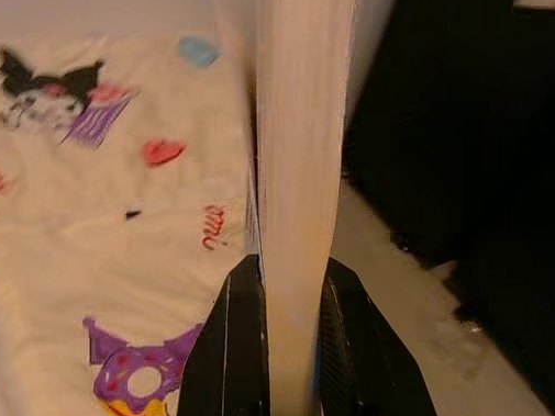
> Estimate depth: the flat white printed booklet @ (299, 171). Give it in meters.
0.076 m
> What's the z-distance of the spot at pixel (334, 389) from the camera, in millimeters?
75 mm
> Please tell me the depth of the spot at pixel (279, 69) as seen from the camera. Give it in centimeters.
7.4 cm
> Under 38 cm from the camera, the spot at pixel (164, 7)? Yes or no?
no
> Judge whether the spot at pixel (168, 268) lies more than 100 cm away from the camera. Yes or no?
no
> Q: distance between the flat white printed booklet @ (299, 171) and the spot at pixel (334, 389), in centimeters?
3.7 cm
